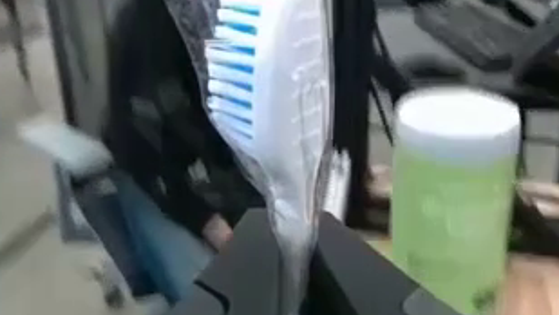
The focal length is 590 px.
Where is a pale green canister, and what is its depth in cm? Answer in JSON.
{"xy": [460, 124], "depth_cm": 50.6}
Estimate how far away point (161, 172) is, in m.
0.826
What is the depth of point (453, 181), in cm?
50.2
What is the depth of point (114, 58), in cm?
80.0
